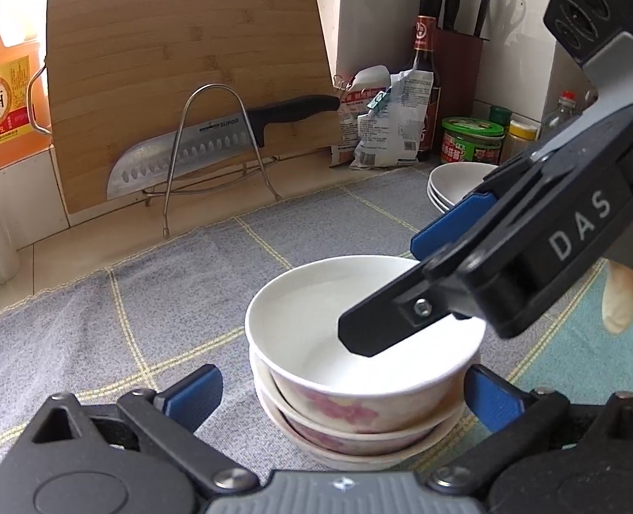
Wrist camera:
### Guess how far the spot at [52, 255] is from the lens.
Around 13.8 inches

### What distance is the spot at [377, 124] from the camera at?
Around 20.1 inches

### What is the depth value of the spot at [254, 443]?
Around 7.7 inches

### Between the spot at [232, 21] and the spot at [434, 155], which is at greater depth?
The spot at [434, 155]

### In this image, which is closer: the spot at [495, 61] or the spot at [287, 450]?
The spot at [287, 450]

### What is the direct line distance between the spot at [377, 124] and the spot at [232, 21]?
Around 9.8 inches

